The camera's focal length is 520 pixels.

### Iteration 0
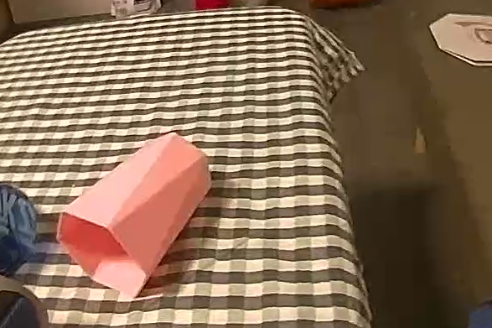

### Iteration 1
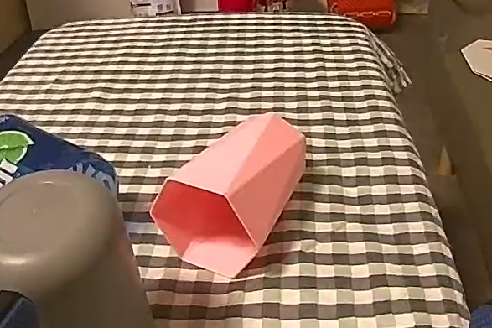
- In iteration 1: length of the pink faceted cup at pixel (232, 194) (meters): 0.11

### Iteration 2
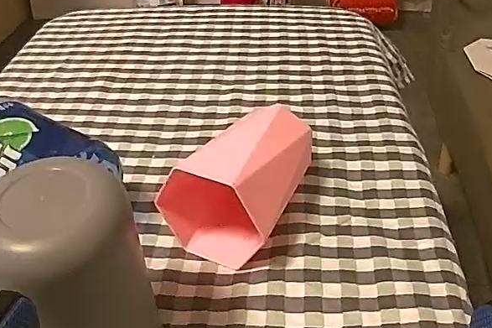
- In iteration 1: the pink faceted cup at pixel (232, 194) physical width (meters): 0.06
